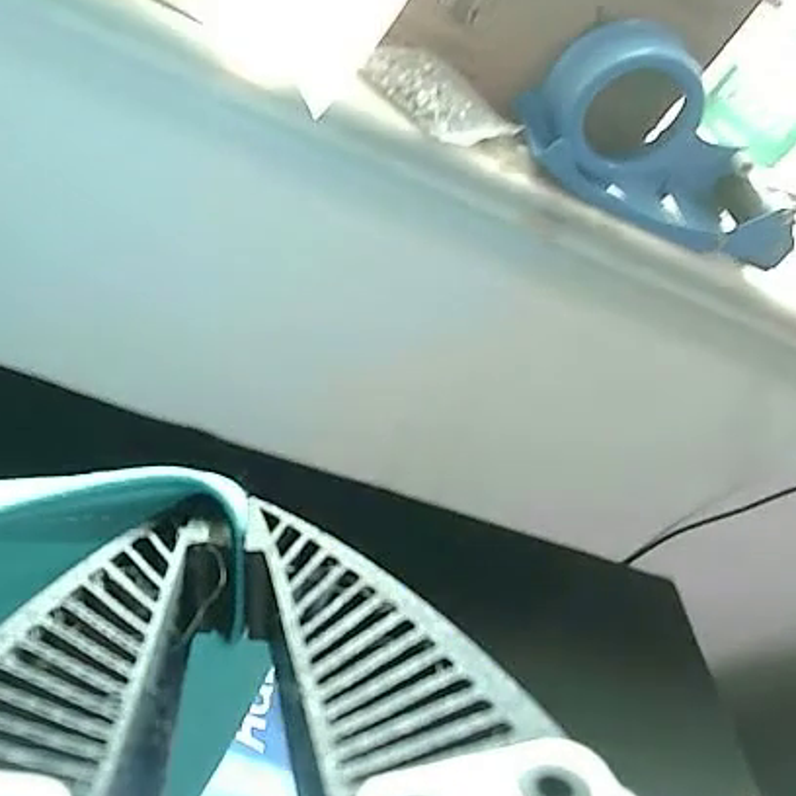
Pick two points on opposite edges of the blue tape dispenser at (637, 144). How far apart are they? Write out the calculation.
Physical size ≈ 15.1 cm
Edges: (574, 43), (704, 251)
Size in pixels = √((704 − 574)² + (251 − 43)²) = 245 px
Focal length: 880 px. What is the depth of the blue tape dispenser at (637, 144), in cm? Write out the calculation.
Depth = focal length × physical size / size in pixels = 880 × 15.1 / 245 = 54.2 cm
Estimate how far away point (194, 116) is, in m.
0.483
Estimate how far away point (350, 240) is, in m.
0.536
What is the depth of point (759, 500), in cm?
69.4
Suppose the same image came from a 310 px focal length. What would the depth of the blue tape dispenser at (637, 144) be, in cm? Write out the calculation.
Depth = focal length × physical size / size in pixels = 310 × 15.1 / 245 = 19.1 cm
